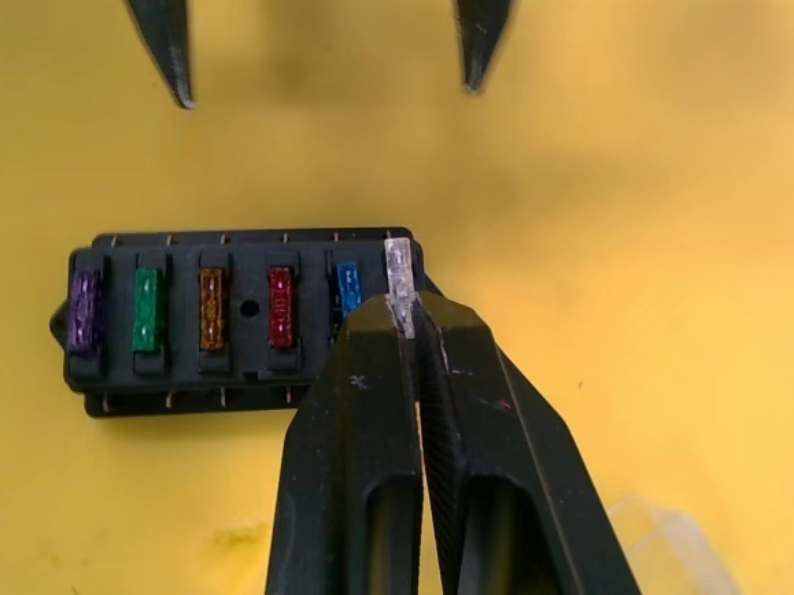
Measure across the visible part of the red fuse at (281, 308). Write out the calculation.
Physical size ≈ 2.1 cm
Endpoints: (280, 267), (282, 348)
Apparent size = √((282 - 280)² + (348 - 267)²) = 81 px
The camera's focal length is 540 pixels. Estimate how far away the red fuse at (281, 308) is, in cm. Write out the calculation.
Depth = focal length × physical size / apparent size = 540 × 2.1 / 81 = 14.0 cm
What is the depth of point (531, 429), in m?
0.065
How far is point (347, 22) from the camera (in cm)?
17.2
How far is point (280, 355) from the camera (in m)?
0.136
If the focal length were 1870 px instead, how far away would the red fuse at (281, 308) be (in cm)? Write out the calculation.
Depth = focal length × physical size / apparent size = 1870 × 2.1 / 81 = 48.5 cm
